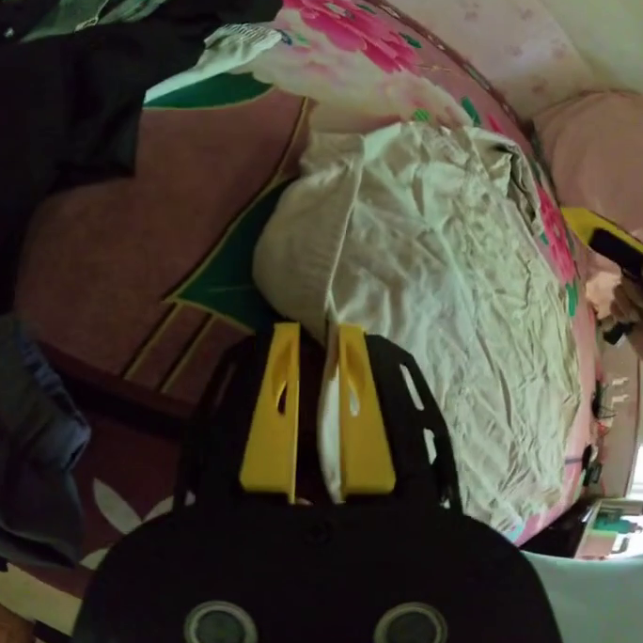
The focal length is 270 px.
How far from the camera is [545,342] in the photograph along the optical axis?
394 millimetres

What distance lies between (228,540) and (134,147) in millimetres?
229

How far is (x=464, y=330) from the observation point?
0.25 meters

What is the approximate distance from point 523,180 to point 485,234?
314 millimetres

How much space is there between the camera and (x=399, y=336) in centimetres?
19.8

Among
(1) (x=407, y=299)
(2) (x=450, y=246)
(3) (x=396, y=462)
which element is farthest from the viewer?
(2) (x=450, y=246)

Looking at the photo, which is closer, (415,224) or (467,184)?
(415,224)

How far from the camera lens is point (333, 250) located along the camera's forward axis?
0.520ft

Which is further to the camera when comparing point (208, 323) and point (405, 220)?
point (405, 220)

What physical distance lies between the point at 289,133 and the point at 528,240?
500mm

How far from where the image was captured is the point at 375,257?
19.9cm

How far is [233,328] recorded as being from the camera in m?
0.16

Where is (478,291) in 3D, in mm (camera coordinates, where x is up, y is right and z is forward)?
(37, 188, 286)

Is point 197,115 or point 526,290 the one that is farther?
point 526,290

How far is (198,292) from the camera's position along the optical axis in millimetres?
155

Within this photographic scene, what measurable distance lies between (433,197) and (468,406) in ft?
0.82

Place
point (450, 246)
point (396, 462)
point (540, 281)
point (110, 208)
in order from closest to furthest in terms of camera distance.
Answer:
point (396, 462), point (110, 208), point (450, 246), point (540, 281)

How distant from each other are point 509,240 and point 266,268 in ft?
1.45

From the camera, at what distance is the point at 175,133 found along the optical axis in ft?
0.54

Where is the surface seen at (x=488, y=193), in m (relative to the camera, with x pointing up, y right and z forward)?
(0.220, 0.284, 0.369)

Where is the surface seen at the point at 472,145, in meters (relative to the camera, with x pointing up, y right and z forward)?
(0.316, 0.269, 0.367)

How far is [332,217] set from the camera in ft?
0.55

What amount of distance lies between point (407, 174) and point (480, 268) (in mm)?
152
